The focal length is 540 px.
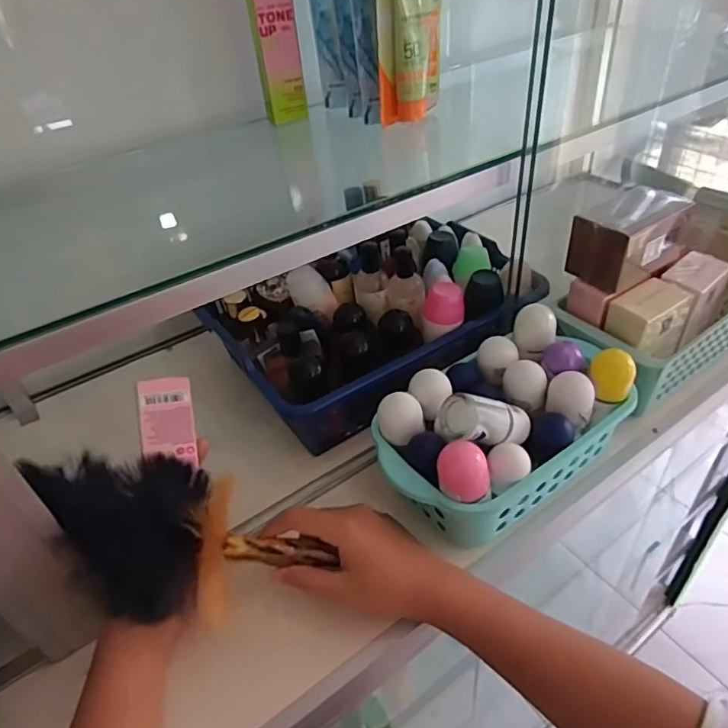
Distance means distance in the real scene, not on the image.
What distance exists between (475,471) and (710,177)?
1.460 metres

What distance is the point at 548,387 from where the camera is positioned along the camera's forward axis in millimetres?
474

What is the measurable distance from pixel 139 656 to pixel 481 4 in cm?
113.8

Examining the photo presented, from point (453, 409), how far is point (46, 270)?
1.595 ft

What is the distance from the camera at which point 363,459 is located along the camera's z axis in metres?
0.518

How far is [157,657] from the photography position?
384 millimetres

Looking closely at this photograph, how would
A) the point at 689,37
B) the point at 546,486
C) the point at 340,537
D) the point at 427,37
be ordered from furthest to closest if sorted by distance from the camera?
the point at 689,37
the point at 427,37
the point at 546,486
the point at 340,537

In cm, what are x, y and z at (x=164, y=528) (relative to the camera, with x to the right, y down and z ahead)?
(-14.4, 12.0, 39.8)

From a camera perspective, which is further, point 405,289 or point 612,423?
point 405,289

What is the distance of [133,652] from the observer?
376 millimetres

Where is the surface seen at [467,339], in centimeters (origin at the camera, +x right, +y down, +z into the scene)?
(11.8, -2.8, 60.8)

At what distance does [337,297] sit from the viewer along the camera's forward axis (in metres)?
0.622

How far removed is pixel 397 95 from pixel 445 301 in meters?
0.207

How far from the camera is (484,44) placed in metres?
1.062

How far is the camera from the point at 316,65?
0.599 metres

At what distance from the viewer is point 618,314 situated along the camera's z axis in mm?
520

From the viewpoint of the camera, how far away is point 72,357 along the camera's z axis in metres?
0.669

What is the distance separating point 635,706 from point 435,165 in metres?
0.526

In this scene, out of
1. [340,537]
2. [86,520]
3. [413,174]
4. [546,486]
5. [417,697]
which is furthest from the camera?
[417,697]

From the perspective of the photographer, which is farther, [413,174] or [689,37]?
[689,37]

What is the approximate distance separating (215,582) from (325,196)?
1.529 feet

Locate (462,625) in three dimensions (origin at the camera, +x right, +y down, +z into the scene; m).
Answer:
(0.074, 0.193, 0.397)

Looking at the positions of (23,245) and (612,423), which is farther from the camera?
(23,245)
